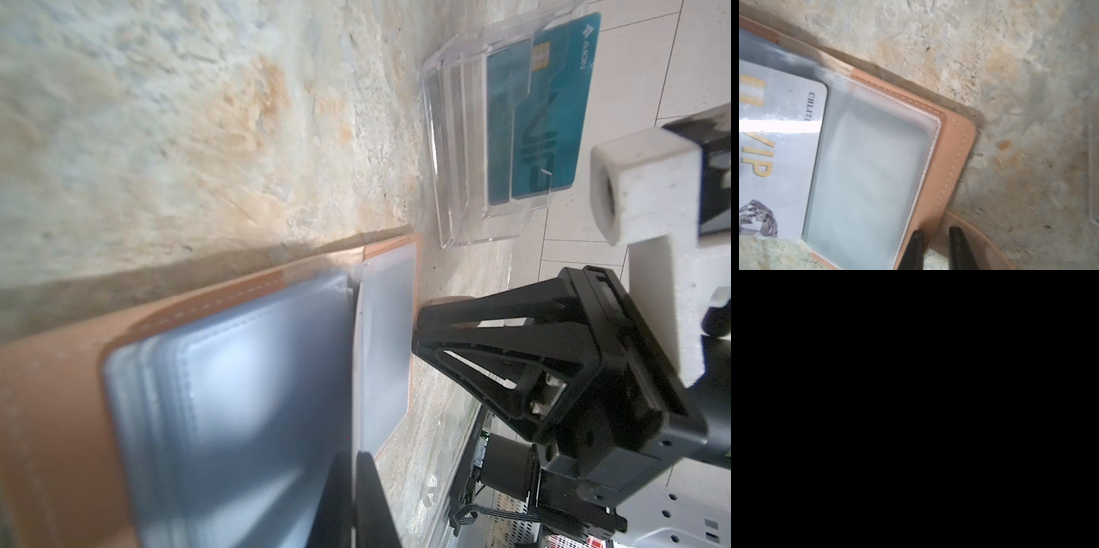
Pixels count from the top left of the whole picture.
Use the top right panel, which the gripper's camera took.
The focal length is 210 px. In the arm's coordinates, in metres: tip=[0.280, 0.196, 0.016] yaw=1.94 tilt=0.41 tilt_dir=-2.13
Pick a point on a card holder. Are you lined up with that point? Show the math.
Card holder: pixel (954, 153)
Going straight down, the gripper lands at: (940, 234)
Gap right in the picture ≈ 0.007 m
Gap up in the picture ≈ 0.037 m
Picture right, in the arm's axes = (cos(yaw), sin(yaw)) = (cos(1.94), sin(1.94)) = (-0.361, 0.933)
Picture up, in the arm's axes = (-sin(yaw), cos(yaw)) = (-0.933, -0.361)
Move = gap right * picture right + gap up * picture up = 0.007 * (-0.361, 0.933) + 0.037 * (-0.933, -0.361) = (-0.037, -0.007) m
Goal = tip + move = (0.280, 0.196) + (-0.037, -0.007) = (0.243, 0.189) m
Length of the move = sqrt((-0.037)^2 + (-0.007)^2) = 0.038 m
Lined up (within 0.02 m)? 0.038 >= 0.02, so no
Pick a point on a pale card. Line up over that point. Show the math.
Pale card: pixel (778, 179)
Going straight down, the gripper lands at: (940, 234)
Gap right in the picture ≈ -0.084 m
Gap up in the picture ≈ 0.019 m
Picture right, in the arm's axes = (cos(yaw), sin(yaw)) = (cos(1.94), sin(1.94)) = (-0.361, 0.933)
Picture up, in the arm's axes = (-sin(yaw), cos(yaw)) = (-0.933, -0.361)
Move = gap right * picture right + gap up * picture up = -0.084 * (-0.361, 0.933) + 0.019 * (-0.933, -0.361) = (0.013, -0.085) m
Goal = tip + move = (0.280, 0.196) + (0.013, -0.085) = (0.293, 0.111) m
Length of the move = sqrt(0.013^2 + (-0.085)^2) = 0.086 m
Lined up before moving (within 0.02 m)? 0.086 >= 0.02, so no
